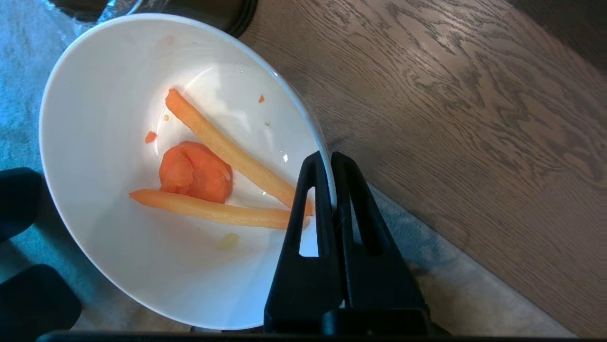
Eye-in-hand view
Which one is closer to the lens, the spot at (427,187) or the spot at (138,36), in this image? The spot at (138,36).
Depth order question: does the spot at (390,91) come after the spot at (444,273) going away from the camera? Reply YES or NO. NO.
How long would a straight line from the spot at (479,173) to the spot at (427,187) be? Around 11.0 centimeters.
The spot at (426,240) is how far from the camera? Around 72.8 centimeters.
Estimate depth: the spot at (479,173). Around 64.9 centimeters.
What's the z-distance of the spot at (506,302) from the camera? Around 74.1 centimeters.
